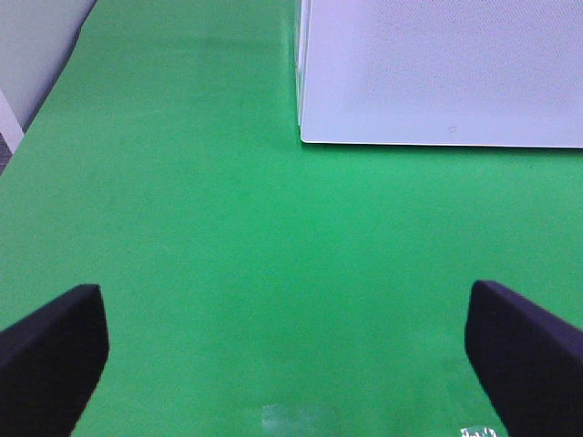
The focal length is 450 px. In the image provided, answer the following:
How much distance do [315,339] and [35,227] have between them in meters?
0.297

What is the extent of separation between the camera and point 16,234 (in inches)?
17.43

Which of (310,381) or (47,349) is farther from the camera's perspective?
(310,381)

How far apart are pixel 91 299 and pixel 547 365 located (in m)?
0.102

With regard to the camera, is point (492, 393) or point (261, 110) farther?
point (261, 110)

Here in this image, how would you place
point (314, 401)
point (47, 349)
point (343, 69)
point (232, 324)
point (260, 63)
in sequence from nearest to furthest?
point (47, 349) → point (314, 401) → point (232, 324) → point (343, 69) → point (260, 63)

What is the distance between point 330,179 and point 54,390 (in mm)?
406

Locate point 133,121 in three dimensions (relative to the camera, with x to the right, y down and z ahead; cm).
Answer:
(-19.4, -9.6, 56.0)

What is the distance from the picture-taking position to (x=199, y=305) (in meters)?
0.388

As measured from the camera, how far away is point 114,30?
0.714 meters

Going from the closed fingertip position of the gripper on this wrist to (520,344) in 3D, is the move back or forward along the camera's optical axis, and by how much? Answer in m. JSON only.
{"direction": "back", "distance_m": 0.023}

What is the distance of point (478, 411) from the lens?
327 mm

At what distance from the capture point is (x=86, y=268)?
41.5 cm

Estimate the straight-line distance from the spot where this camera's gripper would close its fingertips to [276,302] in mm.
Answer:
274

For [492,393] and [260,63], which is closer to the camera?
[492,393]

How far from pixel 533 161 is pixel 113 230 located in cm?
45.2

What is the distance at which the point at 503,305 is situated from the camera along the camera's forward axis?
0.104 meters

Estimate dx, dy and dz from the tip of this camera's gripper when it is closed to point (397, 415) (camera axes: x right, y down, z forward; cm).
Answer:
(7.8, 12.4, 20.5)

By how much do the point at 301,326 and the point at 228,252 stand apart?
0.331ft

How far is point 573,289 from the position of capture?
0.394 metres

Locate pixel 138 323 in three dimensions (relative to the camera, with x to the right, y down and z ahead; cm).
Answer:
(-12.7, 10.4, 37.7)

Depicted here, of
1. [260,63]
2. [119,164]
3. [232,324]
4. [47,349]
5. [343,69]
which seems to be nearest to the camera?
[47,349]

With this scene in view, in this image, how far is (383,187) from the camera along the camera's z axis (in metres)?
0.478

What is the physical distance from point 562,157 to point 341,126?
249mm

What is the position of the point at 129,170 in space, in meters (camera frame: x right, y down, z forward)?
(-0.177, -0.031, 0.500)

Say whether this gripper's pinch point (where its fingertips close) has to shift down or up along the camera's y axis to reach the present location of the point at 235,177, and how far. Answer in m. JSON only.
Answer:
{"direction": "up", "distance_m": 0.055}

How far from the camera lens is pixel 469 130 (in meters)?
0.498
